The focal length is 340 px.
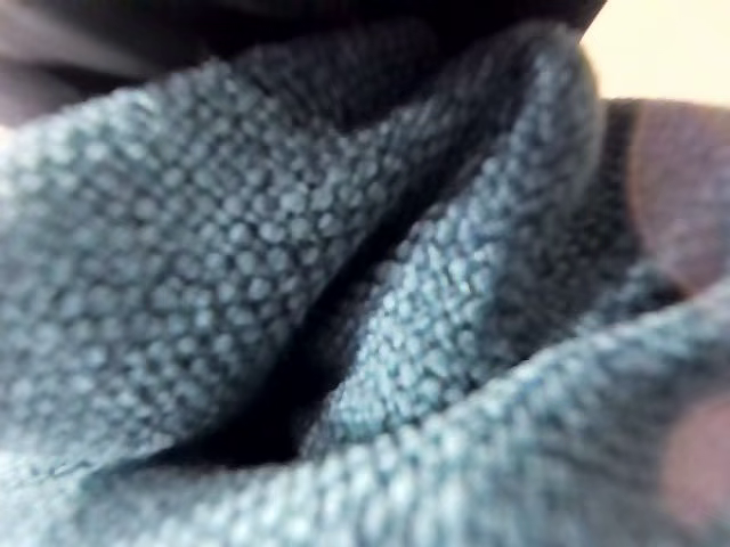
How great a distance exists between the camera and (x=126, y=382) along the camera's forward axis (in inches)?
2.09

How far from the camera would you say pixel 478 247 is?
0.241ft

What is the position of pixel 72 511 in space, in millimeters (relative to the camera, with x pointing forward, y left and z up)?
(69, 58, -46)

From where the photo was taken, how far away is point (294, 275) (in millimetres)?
70

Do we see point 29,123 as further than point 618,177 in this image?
Yes

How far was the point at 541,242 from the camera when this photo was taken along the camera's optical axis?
0.252 feet

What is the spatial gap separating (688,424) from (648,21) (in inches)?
12.39

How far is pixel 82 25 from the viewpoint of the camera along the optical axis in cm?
7.1

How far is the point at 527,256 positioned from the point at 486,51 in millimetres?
41

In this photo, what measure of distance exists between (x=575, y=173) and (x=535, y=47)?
2.7cm

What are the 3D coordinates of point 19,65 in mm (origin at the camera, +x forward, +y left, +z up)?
(79, 80, 53)

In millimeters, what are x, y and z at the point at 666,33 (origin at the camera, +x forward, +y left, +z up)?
(218, -203, 166)

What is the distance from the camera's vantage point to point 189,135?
7.2cm

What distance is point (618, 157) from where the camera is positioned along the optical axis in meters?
0.065

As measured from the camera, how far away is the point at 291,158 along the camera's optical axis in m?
0.076

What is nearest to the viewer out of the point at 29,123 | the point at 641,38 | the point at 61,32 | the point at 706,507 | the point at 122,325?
the point at 706,507

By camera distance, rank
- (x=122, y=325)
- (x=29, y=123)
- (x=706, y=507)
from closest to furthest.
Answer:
(x=706, y=507) → (x=122, y=325) → (x=29, y=123)

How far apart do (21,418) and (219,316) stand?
0.038 metres

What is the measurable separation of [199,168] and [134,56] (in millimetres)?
52

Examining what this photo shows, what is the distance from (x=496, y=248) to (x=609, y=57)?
10.63 inches

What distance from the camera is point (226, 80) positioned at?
0.224 ft

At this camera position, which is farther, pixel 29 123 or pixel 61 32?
pixel 29 123

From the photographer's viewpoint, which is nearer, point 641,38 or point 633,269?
point 633,269
